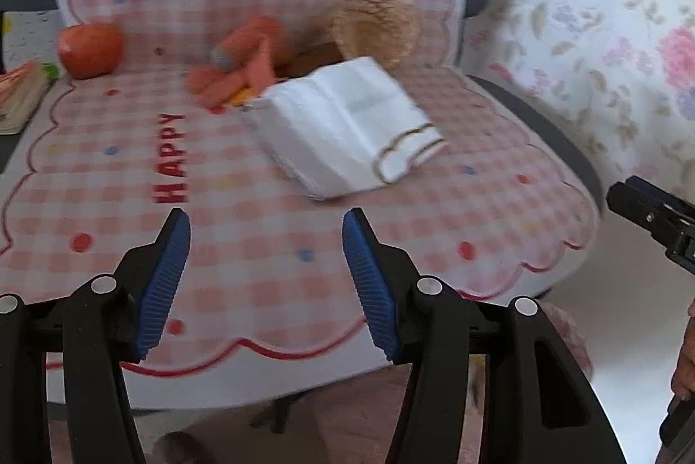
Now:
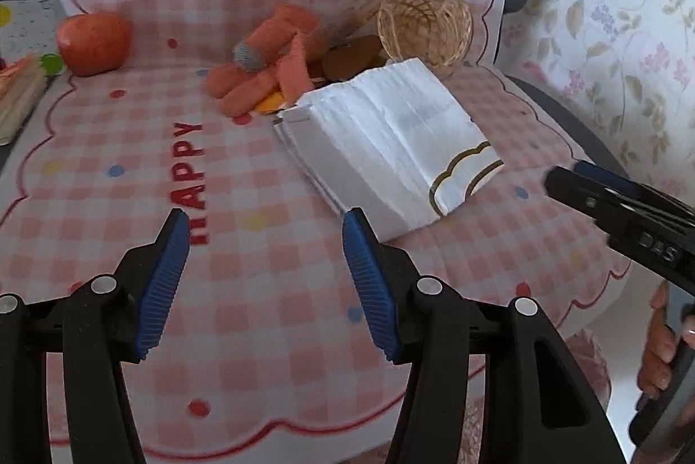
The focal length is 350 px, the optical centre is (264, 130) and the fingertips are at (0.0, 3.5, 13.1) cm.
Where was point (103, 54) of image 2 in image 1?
[99, 59]
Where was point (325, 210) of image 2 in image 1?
[281, 175]
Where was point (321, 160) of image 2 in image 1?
[280, 138]
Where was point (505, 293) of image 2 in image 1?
[448, 251]
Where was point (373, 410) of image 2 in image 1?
[327, 342]
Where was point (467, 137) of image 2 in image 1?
[410, 120]
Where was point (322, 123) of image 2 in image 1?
[283, 110]
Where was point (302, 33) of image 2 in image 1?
[270, 39]
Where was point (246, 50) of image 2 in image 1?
[221, 54]
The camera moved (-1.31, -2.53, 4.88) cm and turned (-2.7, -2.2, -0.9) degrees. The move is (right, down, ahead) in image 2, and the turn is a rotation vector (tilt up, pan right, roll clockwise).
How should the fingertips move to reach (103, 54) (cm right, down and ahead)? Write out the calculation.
Match in image 1: (99, 59)
Lens distortion: too large to triangulate
Depth ≈ 31.7 cm
Right of the camera ≈ -16.0 cm
Down from the camera ≈ -7.6 cm
From the fingertips = (right, down, depth) − fingertips = (-16.0, -7.6, 31.7) − (0.0, 3.5, 13.1) = (-16.0, -11.1, 18.6) cm
Is that point where the fingertips would close? no
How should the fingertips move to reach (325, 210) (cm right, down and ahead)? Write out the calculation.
Match in image 1: (281, 175)
Lens distortion: small
Corrected for the turn = (281, 175) rotated by (2.7, 2.2, 0.9) degrees = (294, 159)
Parallax in y = 159 − 210 = -51 px
Pixels from centre = 159 − 130 = 29 px
Depth = (focal length × move down − pixels from centre × move ahead) / parallax = (350 × (-2.53) − 29 × 4.88) / (-51) = (-885.5 − 141.52) / (-51) = -1027.02 / (-51) = 20.1 cm
Right of the camera ≈ 3.6 cm
Down from the camera ≈ 4.8 cm
From the fingertips = (right, down, depth) − fingertips = (3.6, 4.8, 20.1) − (0.0, 3.5, 13.1) = (3.6, 1.3, 7.0) cm
Is that point where the fingertips would close? no
